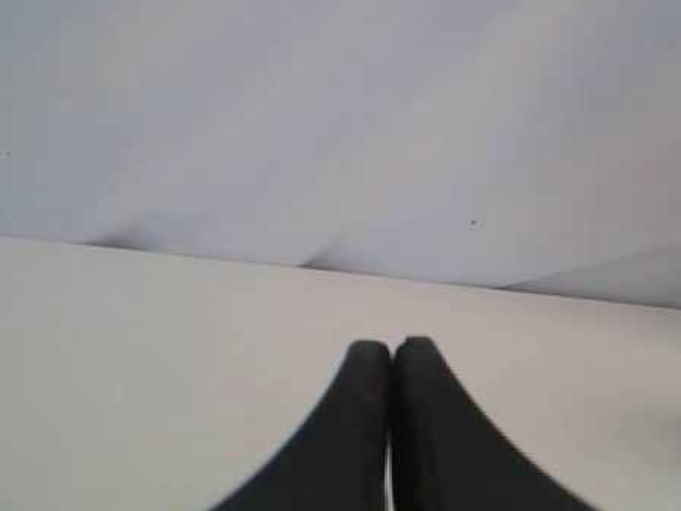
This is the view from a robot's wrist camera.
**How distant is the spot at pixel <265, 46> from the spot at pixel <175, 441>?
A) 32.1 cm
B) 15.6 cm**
A

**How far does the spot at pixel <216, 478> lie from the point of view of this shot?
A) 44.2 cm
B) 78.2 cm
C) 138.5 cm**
A

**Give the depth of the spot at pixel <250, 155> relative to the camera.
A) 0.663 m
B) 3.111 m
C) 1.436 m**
A

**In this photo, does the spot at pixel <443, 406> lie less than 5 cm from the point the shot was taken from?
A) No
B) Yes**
A

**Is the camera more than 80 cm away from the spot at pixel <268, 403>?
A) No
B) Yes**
A

